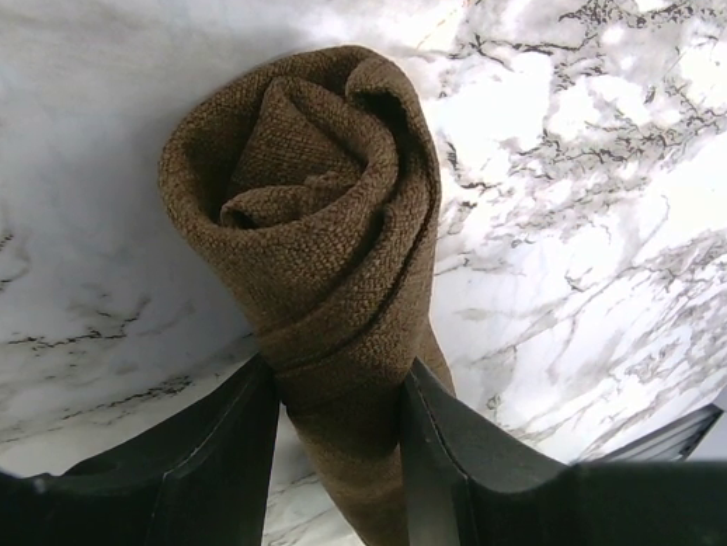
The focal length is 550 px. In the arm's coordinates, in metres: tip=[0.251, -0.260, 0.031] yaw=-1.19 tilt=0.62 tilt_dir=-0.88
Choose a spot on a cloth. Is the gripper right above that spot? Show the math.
Cloth: pixel (302, 178)
Going straight down, the gripper lands at: (336, 363)
Error right in the picture ≈ -0.005 m
Error up in the picture ≈ 0.055 m
Picture right, in the arm's axes = (cos(yaw), sin(yaw)) = (cos(-1.19), sin(-1.19)) = (0.372, -0.928)
Picture up, in the arm's axes = (-sin(yaw), cos(yaw)) = (0.928, 0.372)
Move = error right × picture right + error up × picture up = -0.005 × (0.372, -0.928) + 0.055 × (0.928, 0.372) = (0.049, 0.025) m
Goal = tip + move = (0.251, -0.260) + (0.049, 0.025) = (0.300, -0.235) m
Distance to move = √(0.049² + 0.025²) = 0.055 m
Lined up (within 0.02 m)? 0.055 ≥ 0.02, so no
